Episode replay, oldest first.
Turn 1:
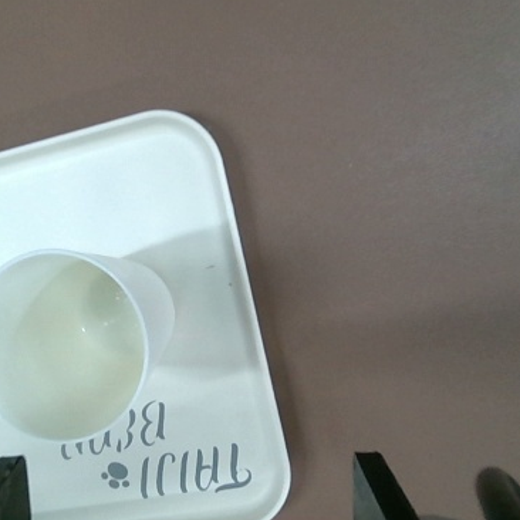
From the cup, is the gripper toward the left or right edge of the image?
right
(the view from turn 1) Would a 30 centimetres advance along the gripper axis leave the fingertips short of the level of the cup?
nope
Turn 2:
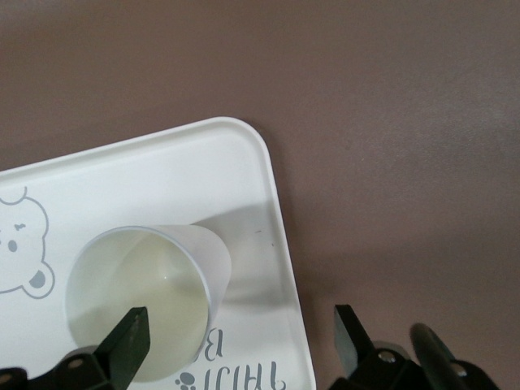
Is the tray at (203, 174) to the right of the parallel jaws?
nope
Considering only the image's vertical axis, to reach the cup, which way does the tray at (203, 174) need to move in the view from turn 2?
down
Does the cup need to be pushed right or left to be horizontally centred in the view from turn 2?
right
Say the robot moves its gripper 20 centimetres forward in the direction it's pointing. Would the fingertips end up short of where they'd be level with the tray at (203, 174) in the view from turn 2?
nope
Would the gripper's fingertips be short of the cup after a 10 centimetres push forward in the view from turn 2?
nope
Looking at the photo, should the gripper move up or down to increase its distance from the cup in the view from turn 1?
down
